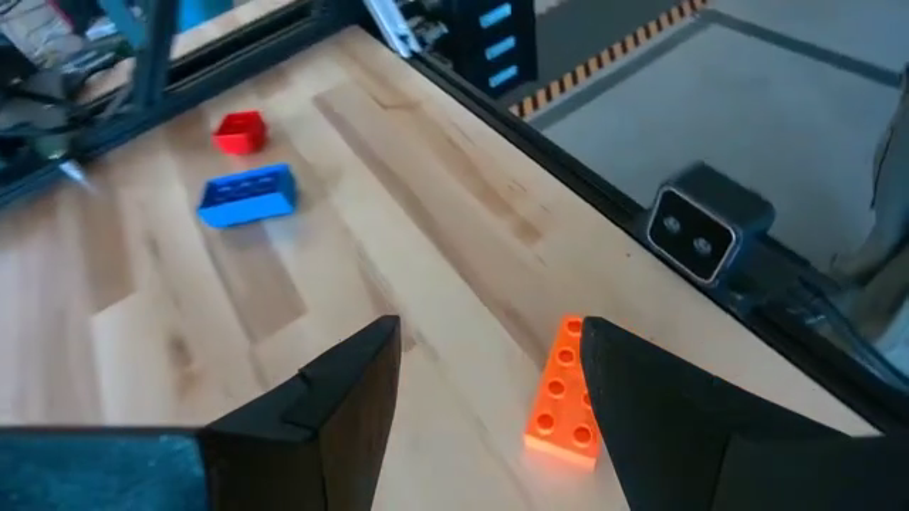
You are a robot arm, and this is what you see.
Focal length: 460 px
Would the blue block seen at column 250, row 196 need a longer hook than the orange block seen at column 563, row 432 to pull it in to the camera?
Yes
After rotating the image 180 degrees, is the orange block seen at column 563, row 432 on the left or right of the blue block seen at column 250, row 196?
Left
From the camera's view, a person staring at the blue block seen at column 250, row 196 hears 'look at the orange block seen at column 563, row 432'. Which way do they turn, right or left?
Right
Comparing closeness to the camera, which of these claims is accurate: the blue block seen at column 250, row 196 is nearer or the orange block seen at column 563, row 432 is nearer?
The orange block is nearer
